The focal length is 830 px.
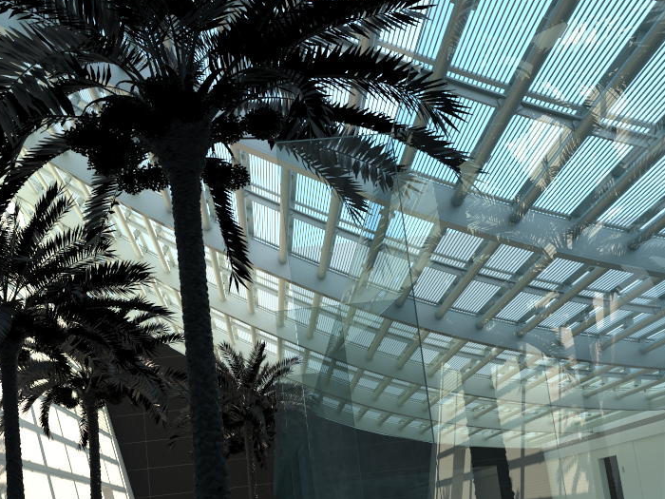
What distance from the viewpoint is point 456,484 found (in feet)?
9.69

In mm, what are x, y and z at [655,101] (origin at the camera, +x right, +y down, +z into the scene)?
(521, -234, 1402)

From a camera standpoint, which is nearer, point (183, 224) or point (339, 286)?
point (339, 286)

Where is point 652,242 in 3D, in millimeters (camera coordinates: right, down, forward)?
(538, -8, 1429)

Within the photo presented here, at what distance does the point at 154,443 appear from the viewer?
35.8 metres

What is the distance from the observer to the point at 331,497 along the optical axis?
3.19 m

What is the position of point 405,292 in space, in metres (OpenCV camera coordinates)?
(0.30, 0.18, 3.49)

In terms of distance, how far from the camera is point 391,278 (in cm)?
351

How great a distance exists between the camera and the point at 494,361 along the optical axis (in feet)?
7.82

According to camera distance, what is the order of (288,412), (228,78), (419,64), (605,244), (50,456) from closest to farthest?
(605,244)
(419,64)
(288,412)
(228,78)
(50,456)

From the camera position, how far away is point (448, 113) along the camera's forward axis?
2716 mm

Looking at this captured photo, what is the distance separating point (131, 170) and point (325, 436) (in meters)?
4.90

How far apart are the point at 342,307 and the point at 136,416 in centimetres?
3459

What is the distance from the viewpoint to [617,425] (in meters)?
1.59

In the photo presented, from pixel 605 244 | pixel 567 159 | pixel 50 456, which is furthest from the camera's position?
pixel 50 456

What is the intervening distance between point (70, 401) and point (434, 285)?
52.8ft

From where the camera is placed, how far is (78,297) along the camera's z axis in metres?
11.0

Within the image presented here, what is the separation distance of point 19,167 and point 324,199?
497 cm

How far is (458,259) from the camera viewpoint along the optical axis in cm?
272

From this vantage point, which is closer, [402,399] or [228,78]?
[402,399]

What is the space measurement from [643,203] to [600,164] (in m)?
0.18

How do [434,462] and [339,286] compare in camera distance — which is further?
[339,286]

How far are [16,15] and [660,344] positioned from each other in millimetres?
14273
